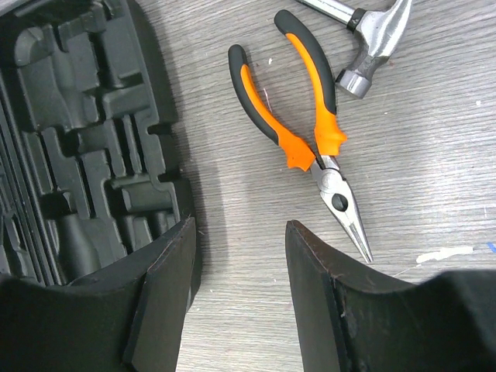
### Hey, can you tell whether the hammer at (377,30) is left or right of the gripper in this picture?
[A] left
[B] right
[B]

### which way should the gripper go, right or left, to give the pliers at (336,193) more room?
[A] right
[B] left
[B]

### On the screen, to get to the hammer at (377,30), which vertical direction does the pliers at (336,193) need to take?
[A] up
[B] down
[A]

